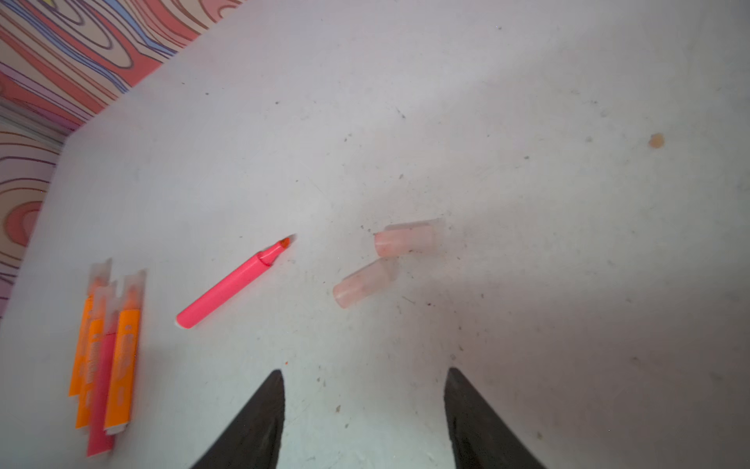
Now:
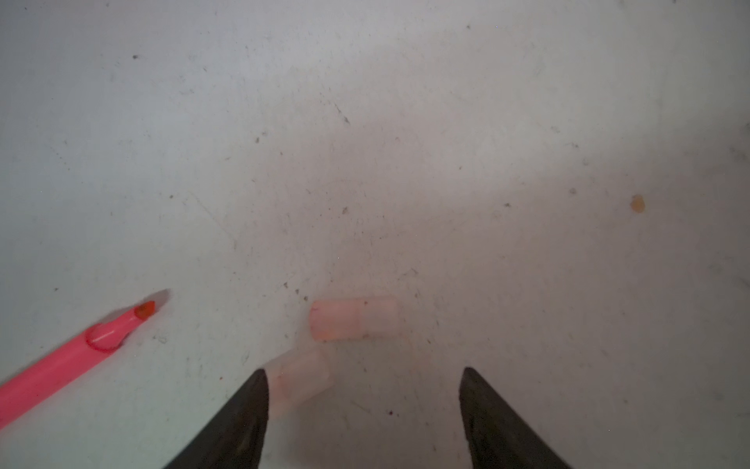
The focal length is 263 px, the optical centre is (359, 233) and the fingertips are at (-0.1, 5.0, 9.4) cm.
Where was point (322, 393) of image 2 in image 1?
[383, 291]
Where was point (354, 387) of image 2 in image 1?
[405, 287]
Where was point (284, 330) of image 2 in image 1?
[361, 254]
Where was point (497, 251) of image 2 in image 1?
[516, 192]
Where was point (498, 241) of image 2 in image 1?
[517, 185]
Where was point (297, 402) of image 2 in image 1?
[368, 296]
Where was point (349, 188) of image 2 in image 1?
[404, 161]
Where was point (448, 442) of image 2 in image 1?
[470, 324]
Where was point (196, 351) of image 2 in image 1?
[310, 268]
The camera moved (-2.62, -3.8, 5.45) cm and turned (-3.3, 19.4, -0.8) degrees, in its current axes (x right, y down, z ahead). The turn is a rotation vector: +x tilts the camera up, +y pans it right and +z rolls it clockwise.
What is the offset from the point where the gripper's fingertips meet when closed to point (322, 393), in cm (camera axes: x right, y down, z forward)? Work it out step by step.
In image 1: (383, 291)
Lens distortion: small
Corrected for the turn = (383, 291) rotated by (3.3, -19.4, 0.8) degrees = (292, 276)
Shift in y = 276 - 393 = -117 px
Pixels from centre = 276 - 233 = 43 px
Depth = (focal length × move down - pixels from centre × move ahead) / shift = (263 × (-3.8) - 43 × 5.45) / (-117) = (-999.4 - 234.35) / (-117) = -1233.75 / (-117) = 10.5 cm
Right of the camera ≈ -1.5 cm
Down from the camera ≈ 6.0 cm
Offset = (right, down, depth) - fingertips = (-1.5, 6.0, 10.5) - (-0.1, 5.0, 9.4) = (-1.4, 1.0, 1.1) cm
If I closed now, would that point be between the fingertips? maybe
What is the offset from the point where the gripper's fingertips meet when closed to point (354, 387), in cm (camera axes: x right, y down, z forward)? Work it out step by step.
In image 1: (405, 287)
Lens distortion: small
Corrected for the turn = (405, 287) rotated by (3.3, -19.4, 0.8) degrees = (314, 271)
Shift in y = 271 - 387 = -116 px
Pixels from centre = 271 - 233 = 38 px
Depth = (focal length × move down - pixels from centre × move ahead) / shift = (263 × (-3.8) - 38 × 5.45) / (-116) = (-999.4 - 207.1) / (-116) = -1206.5 / (-116) = 10.4 cm
Right of the camera ≈ -0.2 cm
Down from the camera ≈ 5.7 cm
Offset = (right, down, depth) - fingertips = (-0.2, 5.7, 10.4) - (-0.1, 5.0, 9.4) = (-0.1, 0.7, 1.0) cm
If I closed now, would that point be between the fingertips? maybe
